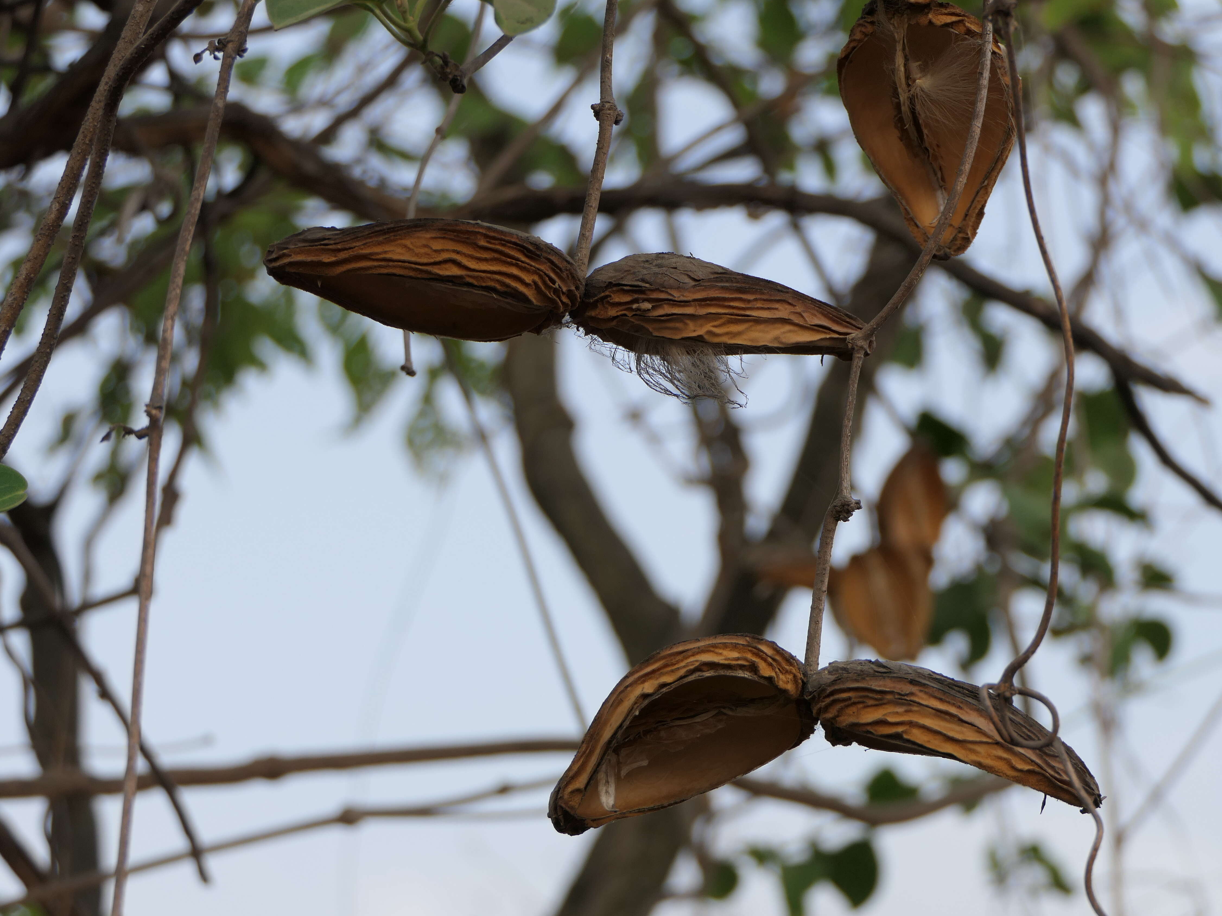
I'd like to know the distance between the brown seed pod at <434, 277> and the spot at pixel <897, 681>. A rough figure will do. Use a full sentence.
Answer:
The distance of the brown seed pod at <434, 277> from the spot at pixel <897, 681> is about 5 in.
I'd like to know the distance between the thin twig at <519, 537> and the tree branch at <808, 204>. A rough figure will do. Use a full sentence.
Answer:
The distance of the thin twig at <519, 537> from the tree branch at <808, 204> is about 8 in.
I'd like to know the distance between the spot at pixel <903, 539> and the spot at pixel <694, 705>. A rough figure will do. Use a full sentence.
Answer:
The distance of the spot at pixel <903, 539> from the spot at pixel <694, 705> is about 16 in.
Is the brown seed pod at <434, 277> less than 9 in from the camera?
Answer:
no
does the tree branch at <808, 204> sit closer to the lens than the spot at pixel <897, 681> does
Answer:
no
